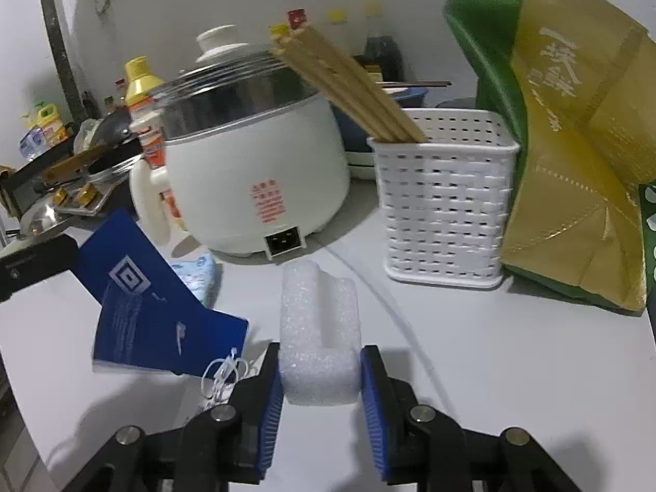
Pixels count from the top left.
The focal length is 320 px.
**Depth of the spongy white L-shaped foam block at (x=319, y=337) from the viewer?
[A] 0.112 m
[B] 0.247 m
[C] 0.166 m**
A

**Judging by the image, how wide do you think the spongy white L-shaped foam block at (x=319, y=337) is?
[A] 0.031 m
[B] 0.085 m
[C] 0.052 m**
A

